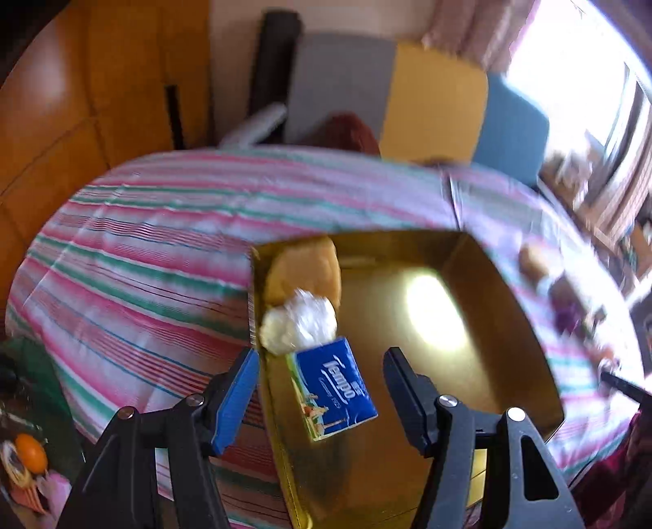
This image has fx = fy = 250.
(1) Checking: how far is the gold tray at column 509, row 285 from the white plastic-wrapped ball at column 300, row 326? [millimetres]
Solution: The distance separating the gold tray at column 509, row 285 and the white plastic-wrapped ball at column 300, row 326 is roughly 239 millimeters.
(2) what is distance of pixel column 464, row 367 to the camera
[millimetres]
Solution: The distance from the camera to pixel column 464, row 367 is 222 millimeters.
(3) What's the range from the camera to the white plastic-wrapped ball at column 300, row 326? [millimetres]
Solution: The z-distance from the camera to the white plastic-wrapped ball at column 300, row 326 is 205 millimeters.
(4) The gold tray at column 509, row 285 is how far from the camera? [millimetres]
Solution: Looking through the camera, the gold tray at column 509, row 285 is about 229 millimeters away.
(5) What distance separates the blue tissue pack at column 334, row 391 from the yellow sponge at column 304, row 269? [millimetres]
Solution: The distance separating the blue tissue pack at column 334, row 391 and the yellow sponge at column 304, row 269 is roughly 113 millimeters.
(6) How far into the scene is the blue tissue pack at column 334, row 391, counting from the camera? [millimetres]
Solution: From the lens, the blue tissue pack at column 334, row 391 is about 176 millimeters away.
